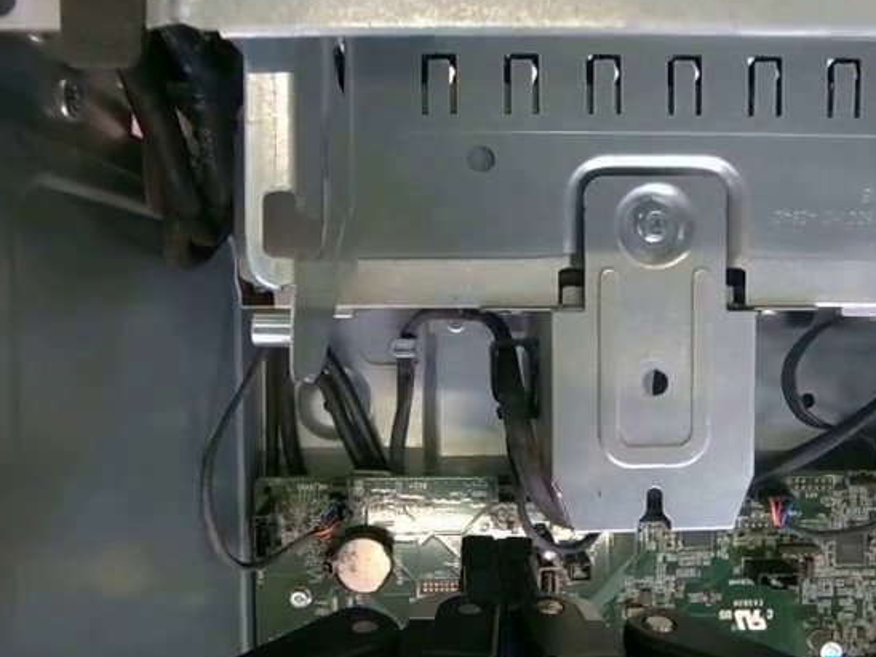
From the image, the width of the round silver coin battery is estimated at 2 cm.
Between the shiny grey metal bracket and the green board, the greater distance from the camera belongs to the green board.
The camera is separated from the round silver coin battery by 22 cm.
